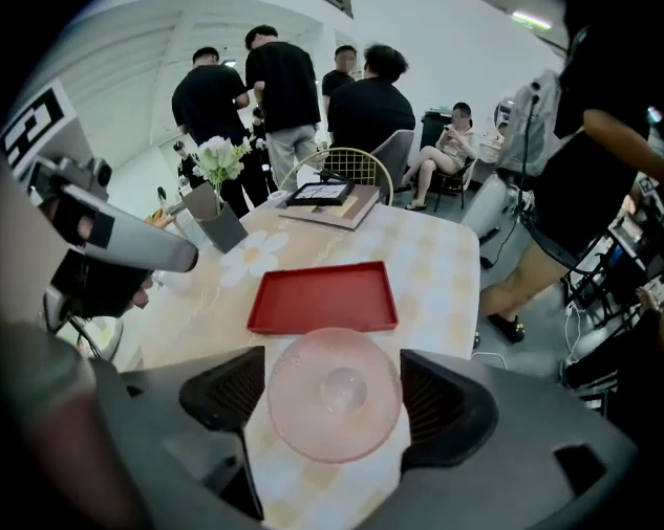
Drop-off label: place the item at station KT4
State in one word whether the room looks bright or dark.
Bright
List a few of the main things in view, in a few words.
Table, tray, flowers, chairs, people, gripper jaws
Is it the case that point (187, 315) lies farther from the camera than point (345, 161)? Return a boolean.
false
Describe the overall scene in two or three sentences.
A gripper's dark jaws are in the foreground, with a round, translucent pink object between them, above a table with a pale checked covering. A red tray, some flat items and white flowers in a grey holder are on the table. Several people in dark clothes stand or sit around the white-walled room behind it, and one person in lighter clothes sits on a chair.
Guess how far point (221, 255) is from the lens. Report lengths in mm.
349 mm
I want the depth gap: how far behind point (479, 280) is point (454, 251) in mm?
45 mm
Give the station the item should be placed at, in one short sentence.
The item should be placed at station KT4.
Would the red tray @ (323, 296) be farther from the viewpoint than point (346, 151)? Return a boolean.
false
